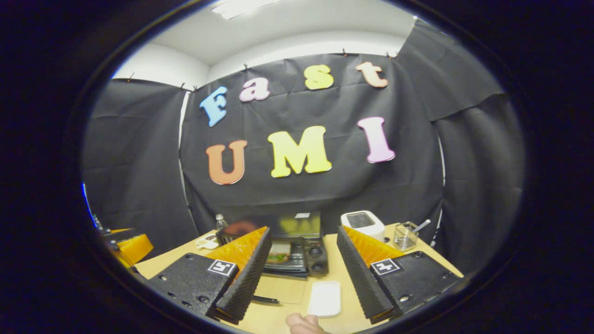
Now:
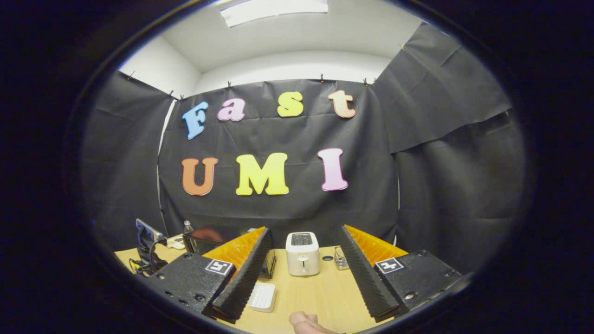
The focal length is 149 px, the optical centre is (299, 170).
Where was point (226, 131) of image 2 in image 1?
[252, 111]
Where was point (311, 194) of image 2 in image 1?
[356, 168]
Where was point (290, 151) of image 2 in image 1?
[327, 123]
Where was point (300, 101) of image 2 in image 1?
[328, 73]
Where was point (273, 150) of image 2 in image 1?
[308, 124]
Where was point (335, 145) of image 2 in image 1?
[374, 114]
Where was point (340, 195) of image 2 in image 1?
[386, 167]
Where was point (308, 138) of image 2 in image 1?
[344, 108]
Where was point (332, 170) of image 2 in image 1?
[377, 140]
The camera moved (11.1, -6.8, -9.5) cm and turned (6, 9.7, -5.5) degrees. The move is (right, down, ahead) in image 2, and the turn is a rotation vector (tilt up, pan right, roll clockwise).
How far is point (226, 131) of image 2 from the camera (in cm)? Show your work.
Match in image 1: (252, 111)
Lens distortion: too large to triangulate
Depth ≈ 98.4 cm
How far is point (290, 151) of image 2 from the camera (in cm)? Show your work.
Match in image 1: (327, 123)
Lens distortion: too large to triangulate
Depth ≈ 98.2 cm
